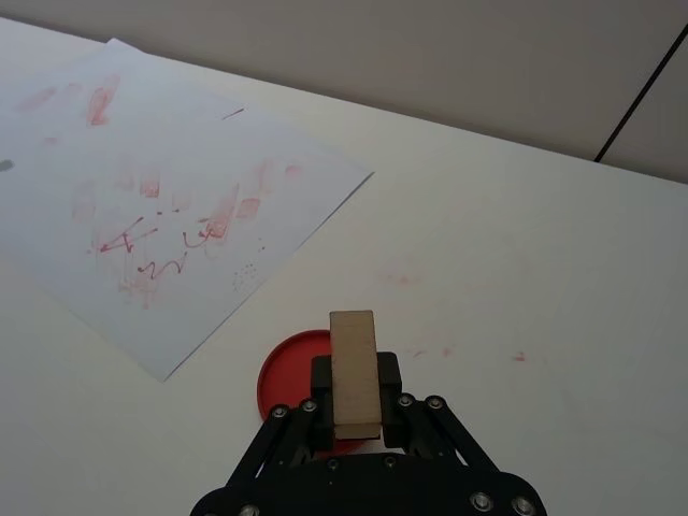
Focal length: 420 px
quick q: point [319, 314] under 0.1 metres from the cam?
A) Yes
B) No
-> B)
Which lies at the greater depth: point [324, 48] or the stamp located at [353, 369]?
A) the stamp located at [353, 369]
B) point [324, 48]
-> B)
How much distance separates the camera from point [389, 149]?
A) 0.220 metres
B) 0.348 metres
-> B)
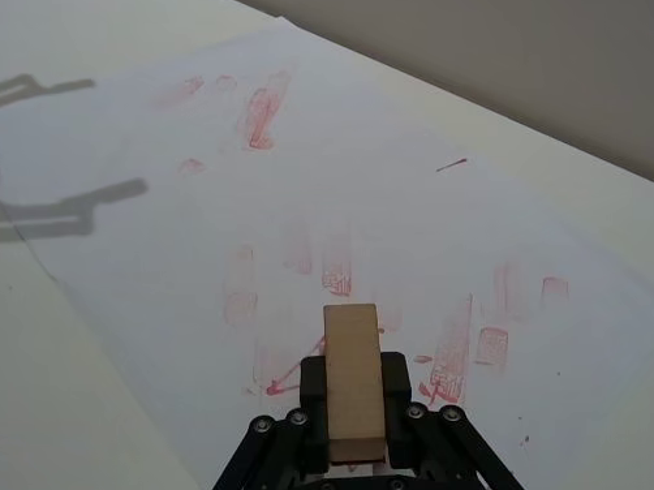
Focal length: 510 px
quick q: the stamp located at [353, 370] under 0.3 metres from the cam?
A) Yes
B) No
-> A)
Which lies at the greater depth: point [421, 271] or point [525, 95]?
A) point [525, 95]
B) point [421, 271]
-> A)
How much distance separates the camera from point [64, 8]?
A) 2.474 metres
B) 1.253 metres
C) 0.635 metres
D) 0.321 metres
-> D)
